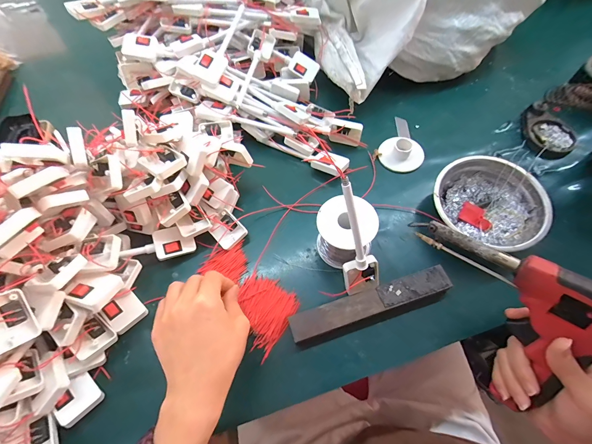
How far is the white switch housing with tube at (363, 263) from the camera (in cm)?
28.6
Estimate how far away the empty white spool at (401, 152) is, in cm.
42.1
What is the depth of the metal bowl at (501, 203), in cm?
35.4
